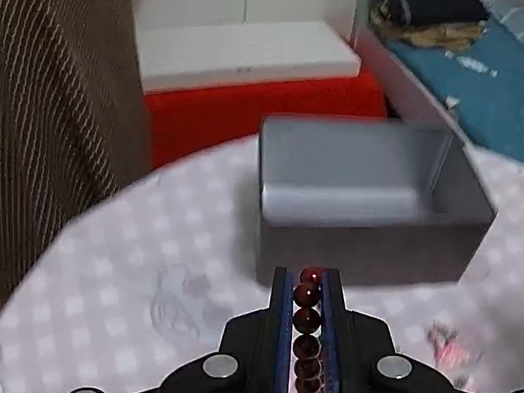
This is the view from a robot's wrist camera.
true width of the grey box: 0.114 metres
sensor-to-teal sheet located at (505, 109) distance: 1.033 metres
